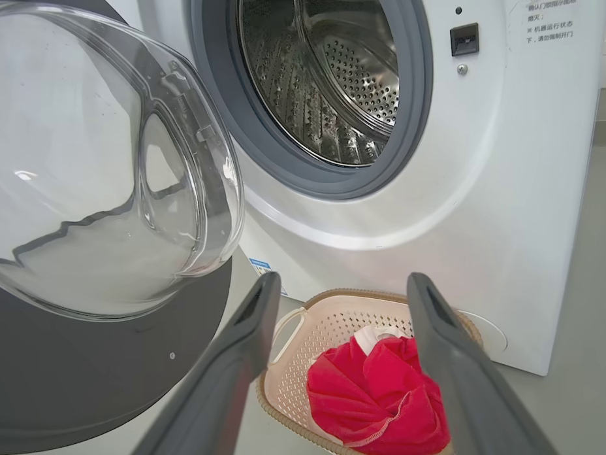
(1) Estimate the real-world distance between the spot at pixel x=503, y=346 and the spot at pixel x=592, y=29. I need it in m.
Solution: 0.394 m
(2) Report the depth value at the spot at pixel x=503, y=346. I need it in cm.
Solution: 42.3 cm
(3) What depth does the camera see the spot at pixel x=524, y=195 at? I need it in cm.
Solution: 28.7 cm
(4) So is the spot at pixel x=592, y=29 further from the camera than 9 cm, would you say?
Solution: Yes
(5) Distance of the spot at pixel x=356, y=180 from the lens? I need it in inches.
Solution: 17.0 in
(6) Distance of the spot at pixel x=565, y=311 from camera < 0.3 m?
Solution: No
